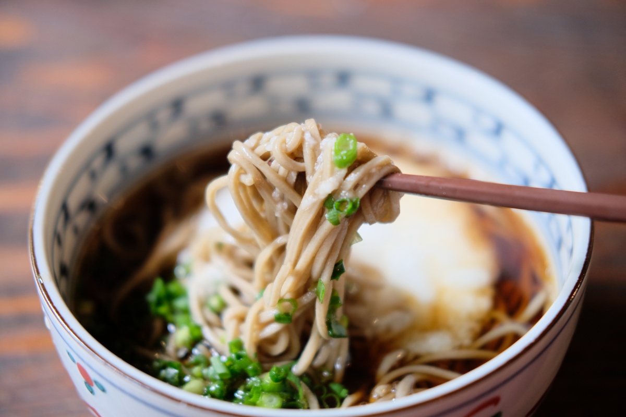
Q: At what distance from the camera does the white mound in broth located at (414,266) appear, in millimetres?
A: 252 millimetres.
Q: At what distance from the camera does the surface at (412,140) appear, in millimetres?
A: 281 millimetres.
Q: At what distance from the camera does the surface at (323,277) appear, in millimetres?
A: 214 millimetres.
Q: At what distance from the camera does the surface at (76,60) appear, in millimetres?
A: 341 millimetres.
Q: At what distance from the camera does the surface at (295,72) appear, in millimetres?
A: 271 millimetres.
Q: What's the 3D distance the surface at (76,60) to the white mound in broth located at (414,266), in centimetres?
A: 16.8 centimetres.
